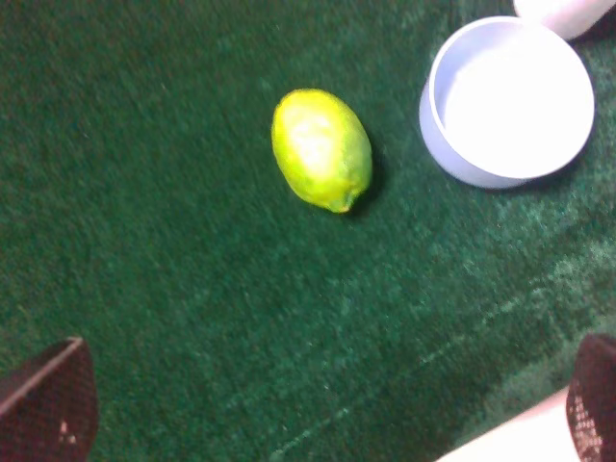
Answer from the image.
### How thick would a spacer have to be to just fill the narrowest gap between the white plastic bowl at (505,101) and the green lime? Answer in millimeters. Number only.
48

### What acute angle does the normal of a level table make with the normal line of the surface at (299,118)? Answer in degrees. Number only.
22

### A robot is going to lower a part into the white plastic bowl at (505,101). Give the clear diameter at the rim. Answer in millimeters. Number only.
109

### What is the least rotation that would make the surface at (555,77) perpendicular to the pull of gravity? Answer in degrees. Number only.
65

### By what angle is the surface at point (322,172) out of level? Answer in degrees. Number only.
28

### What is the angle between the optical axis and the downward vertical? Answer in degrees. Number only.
11

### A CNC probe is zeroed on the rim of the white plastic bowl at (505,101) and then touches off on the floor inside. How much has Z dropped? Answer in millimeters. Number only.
40

